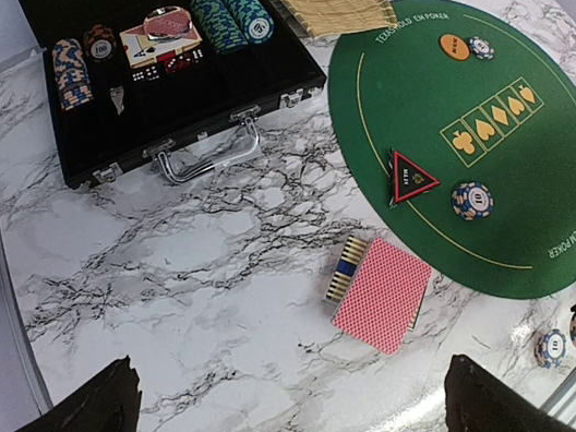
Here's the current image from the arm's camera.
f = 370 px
1. If a caption for this image read 'the pink-red-backed cards @ [384, 295] is on the left, the striped mat chip @ [471, 200] is on the right', would the caption contain an error?
no
2. Suppose a bug flipped the camera feed horizontally. Would the striped mat chip @ [471, 200] then show up to the right or left of the pink-red-backed cards @ [384, 295]?
left
3. Drag the black-red triangle button @ [409, 177] horizontally toward the nearest side edge of the frame. Which of its sides is at the back, right or left?
left
4. Hooking the black-red triangle button @ [409, 177] and towing it leftward across the picture would take it which way, toward the centre or away from the centre?
toward the centre
